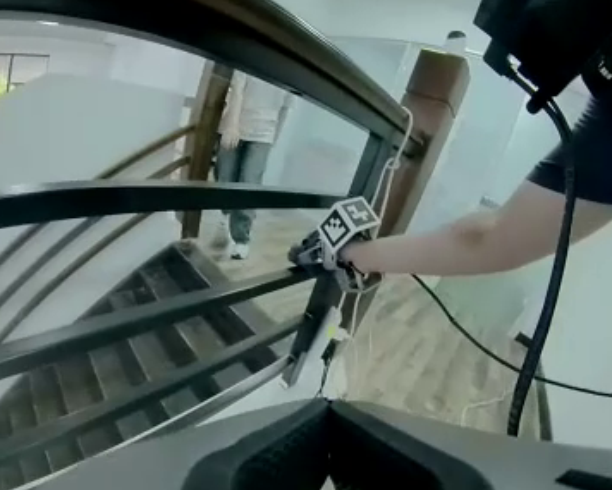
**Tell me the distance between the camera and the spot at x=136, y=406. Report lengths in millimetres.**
About 360 millimetres.

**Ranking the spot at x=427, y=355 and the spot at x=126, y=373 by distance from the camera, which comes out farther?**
The spot at x=427, y=355.

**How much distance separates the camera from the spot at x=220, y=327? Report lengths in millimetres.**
About 1341 millimetres.

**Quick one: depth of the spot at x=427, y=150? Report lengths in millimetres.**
About 675 millimetres.

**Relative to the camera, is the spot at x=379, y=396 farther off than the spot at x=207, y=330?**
No.

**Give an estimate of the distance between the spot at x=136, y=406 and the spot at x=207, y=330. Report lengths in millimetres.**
About 987 millimetres.

